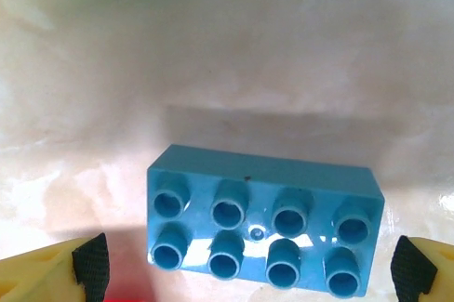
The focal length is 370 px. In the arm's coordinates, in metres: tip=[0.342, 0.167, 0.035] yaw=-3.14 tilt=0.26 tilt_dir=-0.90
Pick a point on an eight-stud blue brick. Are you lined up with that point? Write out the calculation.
Eight-stud blue brick: at (264, 221)
Going straight down, the gripper lands at: (253, 237)
Offset right in the image ≈ 0.003 m
Offset up in the image ≈ 0.005 m
Image right, in the arm's axes = (cos(yaw), sin(yaw)) = (cos(-3.14), sin(-3.14)) = (-1.000, -0.002)
Image up, in the arm's axes = (-sin(yaw), cos(yaw)) = (0.002, -1.000)
Move = offset right × image right + offset up × image up = 0.003 × (-1.000, -0.002) + 0.005 × (0.002, -1.000) = (-0.003, -0.005) m
New position = tip + move = (0.342, 0.167) + (-0.003, -0.005) = (0.339, 0.162) m
Length of the move = √((-0.003)² + (-0.005)²) = 0.006 m
Lined up (within 0.02 m)? 0.006 < 0.02, so yes
